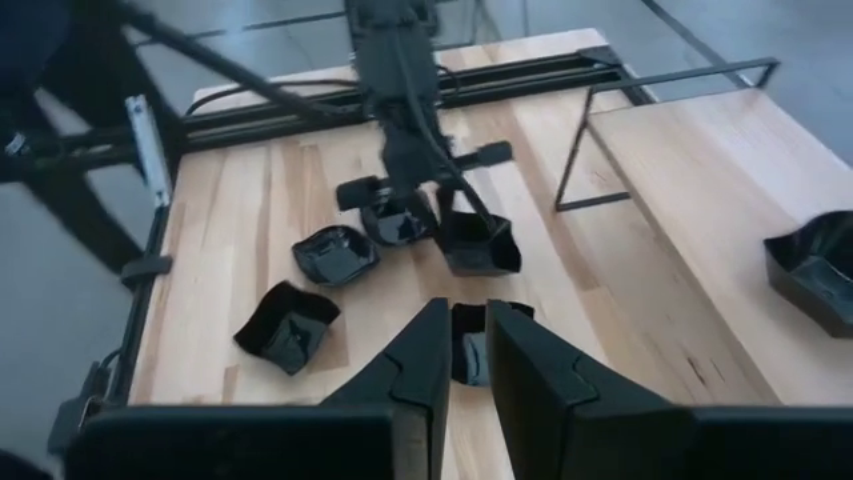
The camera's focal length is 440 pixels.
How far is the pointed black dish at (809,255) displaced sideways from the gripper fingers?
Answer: Looks like 27.3 cm to the right.
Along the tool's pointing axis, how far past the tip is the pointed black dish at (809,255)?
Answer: 19.9 cm more.
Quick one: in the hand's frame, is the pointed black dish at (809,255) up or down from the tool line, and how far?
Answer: Shift 6.7 cm down.
